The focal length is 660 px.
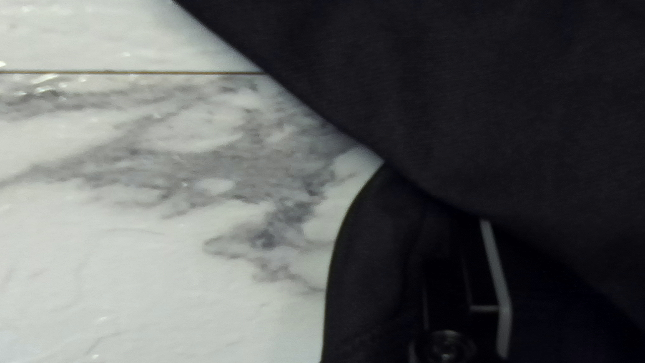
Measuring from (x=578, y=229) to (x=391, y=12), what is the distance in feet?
0.210

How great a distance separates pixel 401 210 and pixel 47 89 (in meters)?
0.079

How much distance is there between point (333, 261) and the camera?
0.495 feet

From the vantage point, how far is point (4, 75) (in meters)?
0.144

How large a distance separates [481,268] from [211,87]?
7.2 centimetres

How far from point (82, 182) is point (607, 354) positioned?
0.429ft

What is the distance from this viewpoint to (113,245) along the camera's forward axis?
15.4 cm

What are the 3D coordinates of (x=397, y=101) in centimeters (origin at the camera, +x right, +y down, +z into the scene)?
(1.7, -1.7, 14.5)

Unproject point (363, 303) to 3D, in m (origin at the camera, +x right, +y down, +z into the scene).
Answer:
(0.009, 0.027, 0.143)

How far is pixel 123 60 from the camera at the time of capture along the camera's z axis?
0.146 meters

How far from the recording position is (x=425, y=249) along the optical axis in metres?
0.147

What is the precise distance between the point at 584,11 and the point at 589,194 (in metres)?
0.041

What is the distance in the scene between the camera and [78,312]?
15.6 cm

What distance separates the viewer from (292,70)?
5.70 inches

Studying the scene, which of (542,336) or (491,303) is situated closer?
(491,303)

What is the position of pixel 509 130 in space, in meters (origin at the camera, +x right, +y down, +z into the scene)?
(0.042, -0.011, 0.144)

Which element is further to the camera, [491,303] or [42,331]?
[42,331]

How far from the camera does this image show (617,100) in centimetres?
14.6

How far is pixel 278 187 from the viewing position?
155 millimetres

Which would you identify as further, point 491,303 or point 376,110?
point 376,110

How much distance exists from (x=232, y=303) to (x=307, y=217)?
0.090 feet
